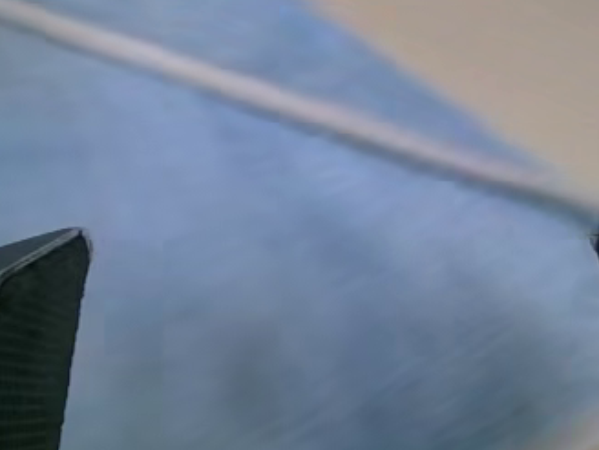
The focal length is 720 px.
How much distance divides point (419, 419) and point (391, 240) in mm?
54

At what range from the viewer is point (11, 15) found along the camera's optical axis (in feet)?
0.78

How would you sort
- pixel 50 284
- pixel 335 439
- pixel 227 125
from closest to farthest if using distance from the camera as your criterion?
pixel 50 284 → pixel 335 439 → pixel 227 125

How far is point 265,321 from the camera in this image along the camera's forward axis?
174 mm

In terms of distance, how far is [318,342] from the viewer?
172 mm

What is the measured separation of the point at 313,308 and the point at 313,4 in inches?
5.75

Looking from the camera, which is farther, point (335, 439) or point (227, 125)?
point (227, 125)

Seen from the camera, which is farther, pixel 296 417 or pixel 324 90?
pixel 324 90

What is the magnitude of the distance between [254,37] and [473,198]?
9.8 cm

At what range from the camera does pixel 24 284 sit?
7.9cm

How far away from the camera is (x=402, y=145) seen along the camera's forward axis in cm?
23.0

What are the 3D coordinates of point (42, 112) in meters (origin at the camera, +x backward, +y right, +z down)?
(-0.210, -0.076, -0.033)

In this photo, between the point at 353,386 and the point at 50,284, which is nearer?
the point at 50,284

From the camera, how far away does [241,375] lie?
0.16 metres

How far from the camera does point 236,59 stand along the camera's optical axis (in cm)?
24.6

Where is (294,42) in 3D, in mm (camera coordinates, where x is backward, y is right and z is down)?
(-258, -2, -65)

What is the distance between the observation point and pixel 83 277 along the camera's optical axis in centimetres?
10.1

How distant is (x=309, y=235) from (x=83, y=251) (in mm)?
102

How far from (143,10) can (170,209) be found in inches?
3.87

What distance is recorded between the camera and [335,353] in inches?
6.71

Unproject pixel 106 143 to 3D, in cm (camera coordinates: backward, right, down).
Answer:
(-20.7, -5.6, -2.4)

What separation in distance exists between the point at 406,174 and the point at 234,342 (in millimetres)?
83

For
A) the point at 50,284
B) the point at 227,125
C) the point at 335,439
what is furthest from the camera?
the point at 227,125
